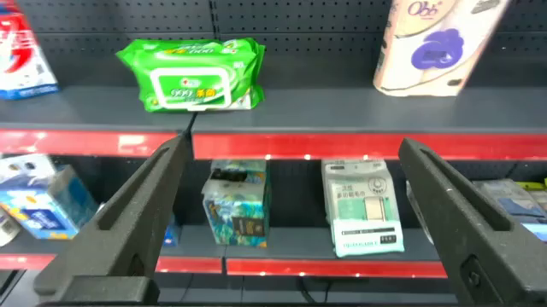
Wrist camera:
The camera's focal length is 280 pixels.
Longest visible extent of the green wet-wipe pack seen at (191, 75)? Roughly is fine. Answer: 0.19 m
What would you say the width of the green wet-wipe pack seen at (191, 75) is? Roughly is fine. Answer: 0.11 m
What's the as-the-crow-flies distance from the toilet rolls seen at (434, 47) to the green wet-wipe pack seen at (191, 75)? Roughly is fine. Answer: 0.38 m
